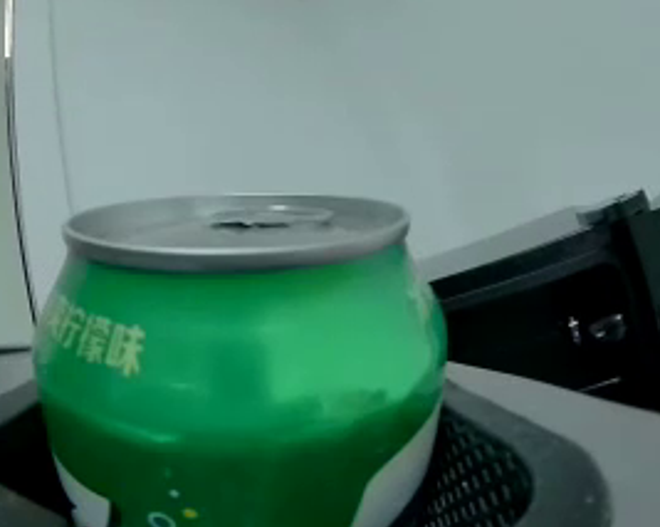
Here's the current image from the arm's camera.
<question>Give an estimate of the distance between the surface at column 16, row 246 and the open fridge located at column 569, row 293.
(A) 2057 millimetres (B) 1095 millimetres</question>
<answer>B</answer>
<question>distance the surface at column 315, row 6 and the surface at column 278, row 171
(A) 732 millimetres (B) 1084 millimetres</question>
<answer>A</answer>
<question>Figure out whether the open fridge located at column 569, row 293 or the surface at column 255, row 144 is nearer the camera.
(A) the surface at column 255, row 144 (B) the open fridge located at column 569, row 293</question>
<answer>B</answer>
